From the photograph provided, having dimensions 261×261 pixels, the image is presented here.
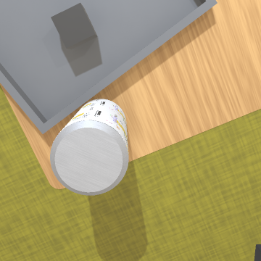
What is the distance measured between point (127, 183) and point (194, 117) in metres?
0.104

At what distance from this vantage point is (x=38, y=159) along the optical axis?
0.350 metres

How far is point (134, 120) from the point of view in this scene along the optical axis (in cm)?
34.3

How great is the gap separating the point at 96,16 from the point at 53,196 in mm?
200

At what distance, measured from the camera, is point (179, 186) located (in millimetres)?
362

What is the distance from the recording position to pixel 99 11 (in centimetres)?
31.6

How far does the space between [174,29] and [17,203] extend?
0.252 meters

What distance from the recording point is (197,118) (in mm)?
345

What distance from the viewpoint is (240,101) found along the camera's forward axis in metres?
0.342

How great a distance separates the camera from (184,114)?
1.127 ft

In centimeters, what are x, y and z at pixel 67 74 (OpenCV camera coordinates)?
(-6.4, -5.8, 32.8)

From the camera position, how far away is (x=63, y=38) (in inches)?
11.51

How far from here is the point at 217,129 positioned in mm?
349

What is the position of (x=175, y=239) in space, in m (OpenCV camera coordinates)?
(0.053, 0.128, 0.375)

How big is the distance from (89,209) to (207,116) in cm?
16.9

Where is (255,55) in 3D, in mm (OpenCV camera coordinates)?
(131, -78, 332)
